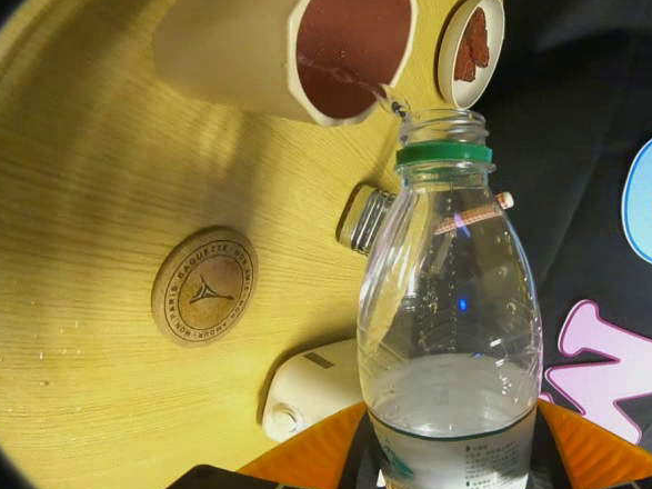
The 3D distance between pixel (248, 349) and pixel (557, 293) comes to four hundred ninety-one millimetres.
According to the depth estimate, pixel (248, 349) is three hundred thirty-two millimetres from the camera.
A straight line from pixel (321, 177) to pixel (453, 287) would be two hundred seventy-five millimetres long.
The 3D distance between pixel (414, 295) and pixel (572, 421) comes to seventy-eight millimetres.
